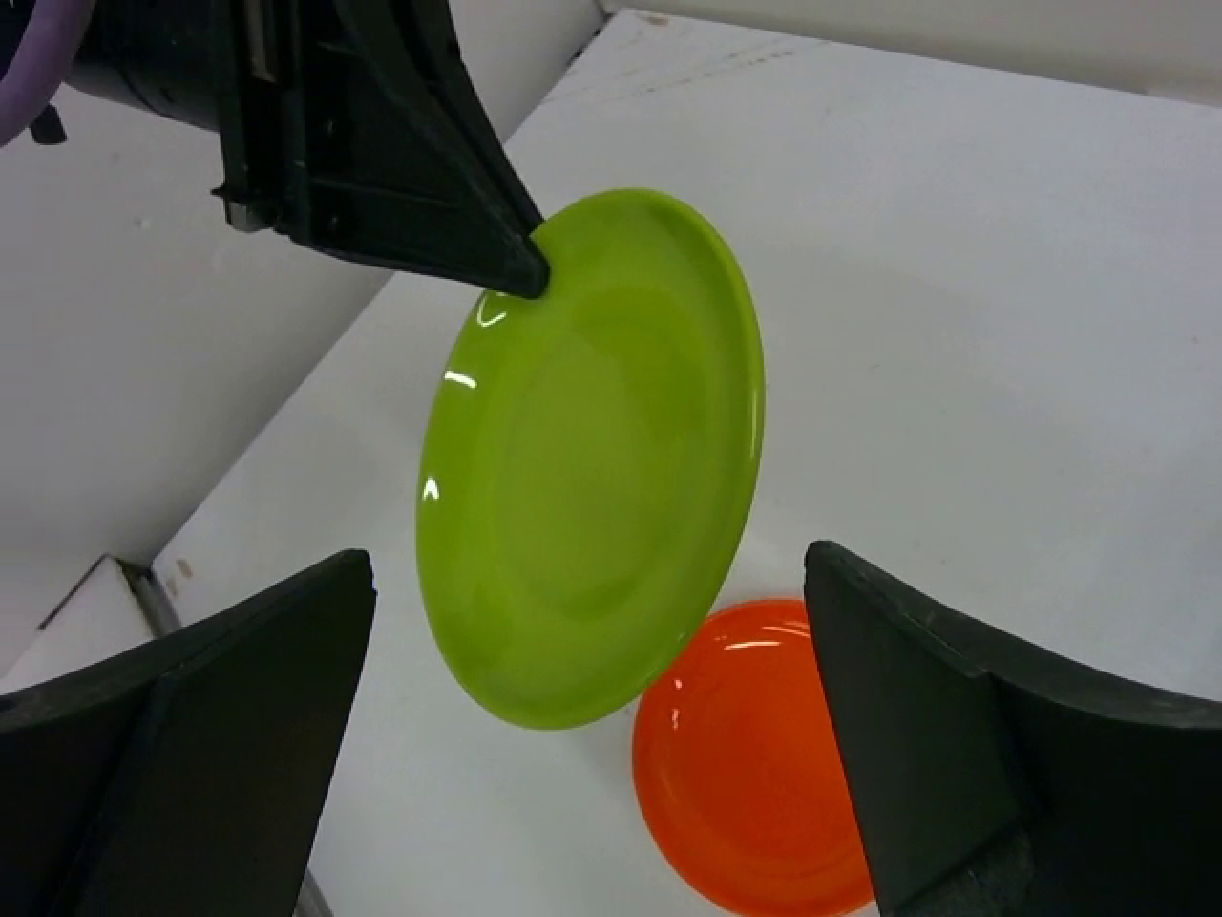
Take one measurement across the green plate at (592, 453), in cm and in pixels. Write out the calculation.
Actual size ≈ 14.2 cm
Edges: (527, 724), (653, 193)
Size in the image = sqrt((653 - 527)^2 + (724 - 193)^2) = 546 px
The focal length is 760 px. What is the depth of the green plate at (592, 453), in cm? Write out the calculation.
Distance = focal length * actual size / size in the image = 760 * 14.2 / 546 = 19.8 cm
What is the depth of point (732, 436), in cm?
16.5
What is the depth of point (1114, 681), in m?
0.081
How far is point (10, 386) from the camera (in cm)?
59.2
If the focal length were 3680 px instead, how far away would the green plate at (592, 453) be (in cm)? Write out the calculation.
Distance = focal length * actual size / size in the image = 3680 * 14.2 / 546 = 95.7 cm
